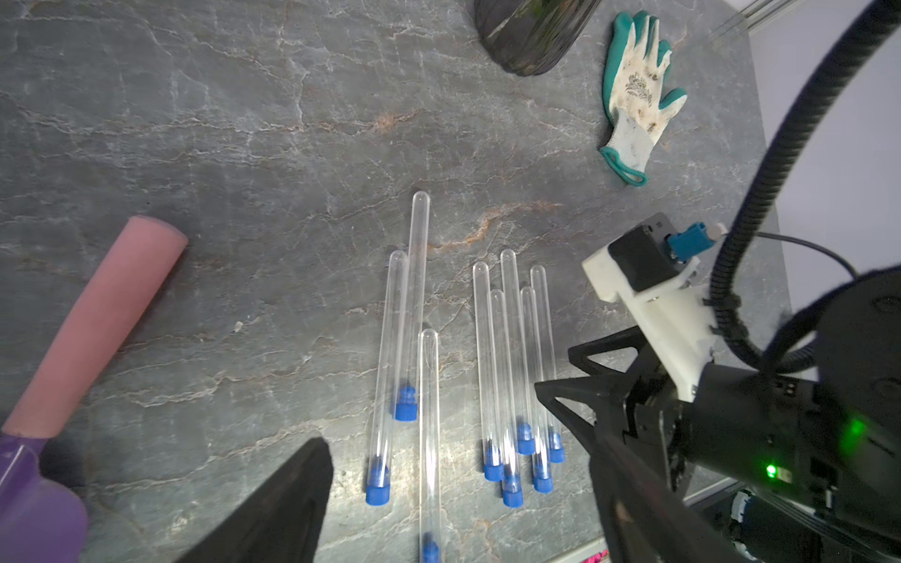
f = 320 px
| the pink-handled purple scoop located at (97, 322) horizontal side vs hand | Left |
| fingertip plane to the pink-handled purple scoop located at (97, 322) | 6.4 centimetres |
